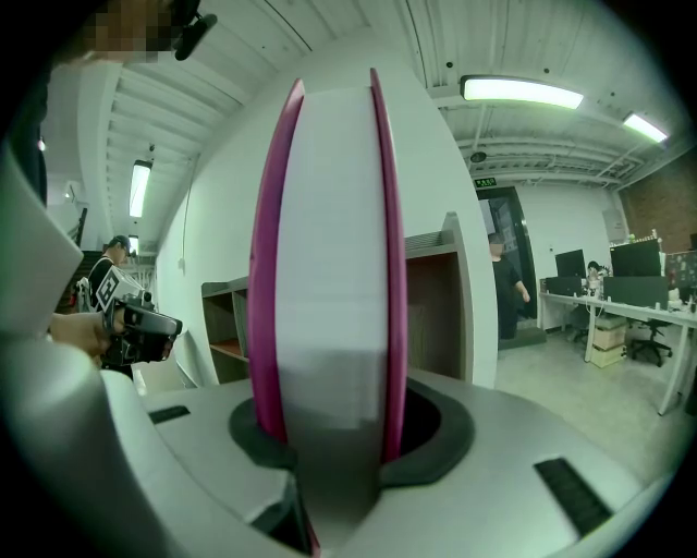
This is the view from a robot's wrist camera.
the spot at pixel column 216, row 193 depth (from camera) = 0.824 m
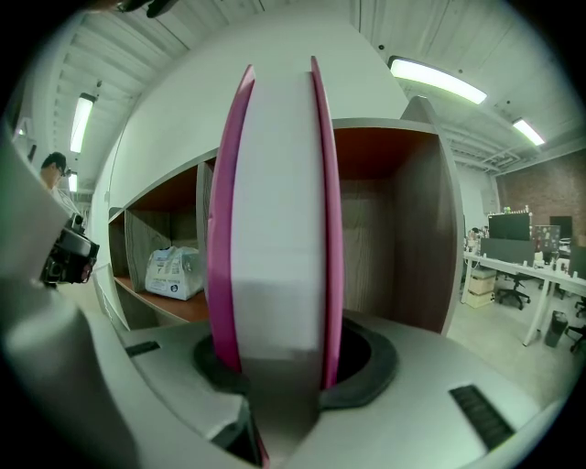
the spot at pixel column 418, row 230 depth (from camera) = 0.136 m
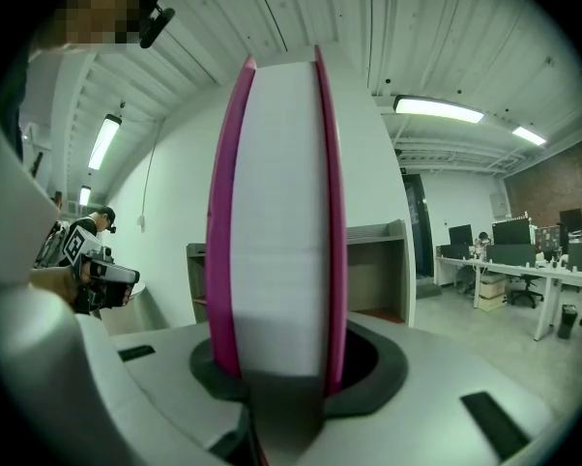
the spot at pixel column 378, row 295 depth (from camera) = 0.474 m
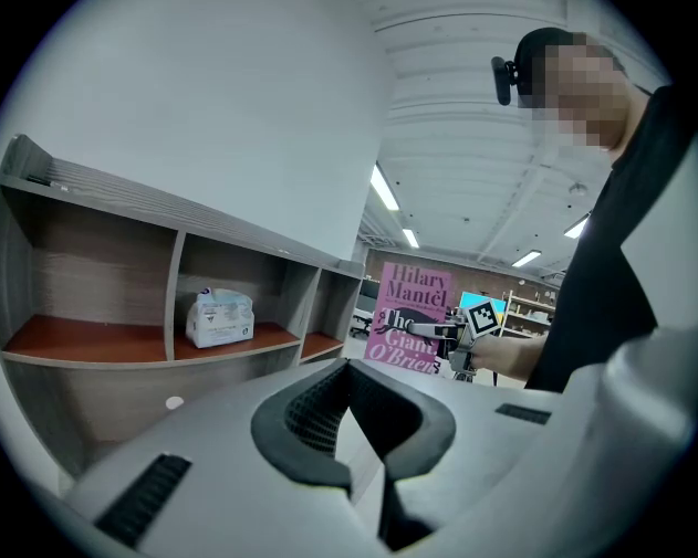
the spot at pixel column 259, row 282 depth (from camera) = 0.429 m
